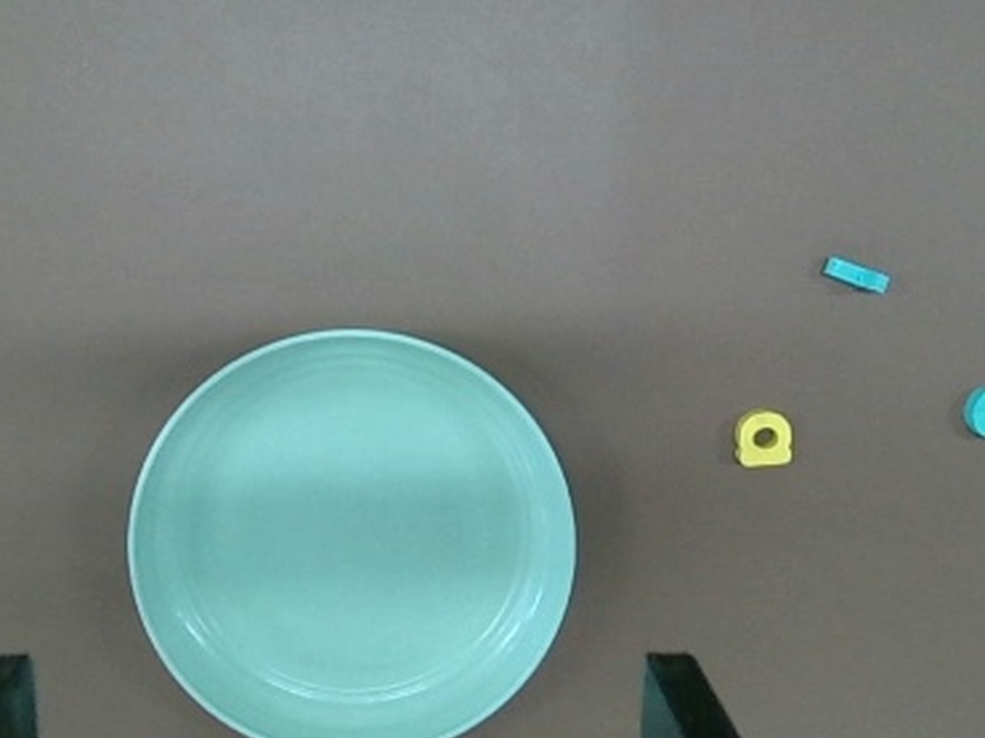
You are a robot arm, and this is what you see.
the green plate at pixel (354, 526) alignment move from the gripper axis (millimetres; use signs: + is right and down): [-14, 75]
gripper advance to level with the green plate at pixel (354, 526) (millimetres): 304
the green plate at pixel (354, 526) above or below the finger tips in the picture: above
